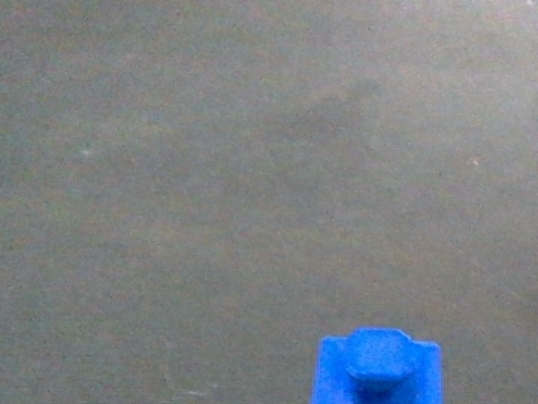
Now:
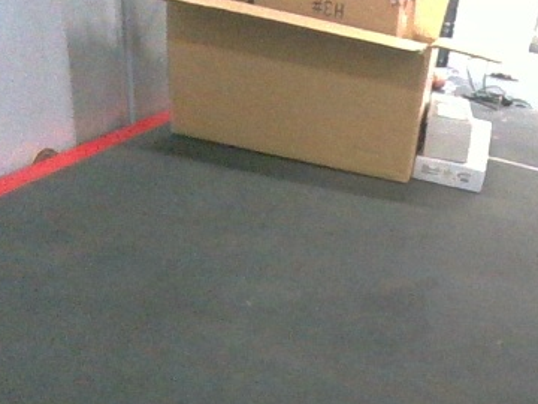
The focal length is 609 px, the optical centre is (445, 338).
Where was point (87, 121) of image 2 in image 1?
out of view
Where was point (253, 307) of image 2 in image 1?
[95, 158]
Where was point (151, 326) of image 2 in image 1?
out of view
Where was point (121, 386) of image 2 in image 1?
out of view
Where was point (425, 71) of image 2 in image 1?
out of view
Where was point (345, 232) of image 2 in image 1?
[241, 30]
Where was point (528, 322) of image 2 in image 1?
[514, 128]
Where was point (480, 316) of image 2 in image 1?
[444, 127]
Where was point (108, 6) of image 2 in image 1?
out of view
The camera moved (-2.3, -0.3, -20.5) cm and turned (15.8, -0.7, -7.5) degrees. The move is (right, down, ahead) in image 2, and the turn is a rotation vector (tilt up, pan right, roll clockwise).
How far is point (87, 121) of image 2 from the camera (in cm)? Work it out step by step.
Same point in image 1: out of view, so can't triangulate
Depth by eye: about 101.2 cm
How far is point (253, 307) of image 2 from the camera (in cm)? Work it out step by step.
Same point in image 1: (95, 158)
Lens distortion: small
Without the rotation = (95, 158) rotated by (-15.8, 0.7, 7.5) degrees = (136, 290)
Disparity in x = 136 - 253 = -117 px
Pixels from centre = 136 - 445 = -309 px
Depth = (focal length * move right - pixels from centre * move ahead) / disparity = (609 * (-2.3) - (-309) * (-20.5)) / (-117) = (-1400.7 - 6334.5) / (-117) = -7735.2 / (-117) = 66.1 cm
